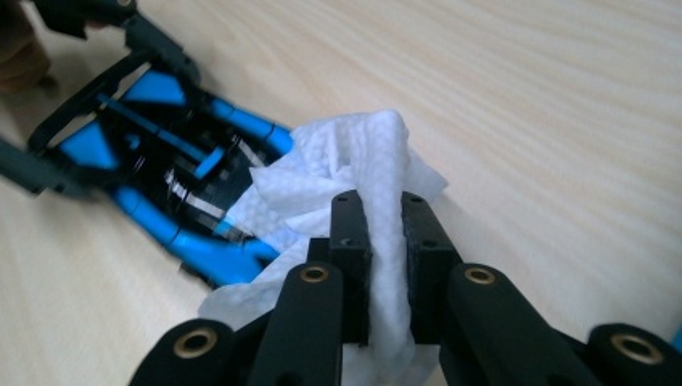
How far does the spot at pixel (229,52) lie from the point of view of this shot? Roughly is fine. ~8 in
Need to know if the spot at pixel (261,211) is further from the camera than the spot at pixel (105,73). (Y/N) N
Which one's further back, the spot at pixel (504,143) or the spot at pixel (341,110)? the spot at pixel (341,110)
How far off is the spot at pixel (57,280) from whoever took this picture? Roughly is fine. ~6 in
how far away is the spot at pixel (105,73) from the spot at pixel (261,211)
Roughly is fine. ~4 in
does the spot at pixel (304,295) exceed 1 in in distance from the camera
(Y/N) Y
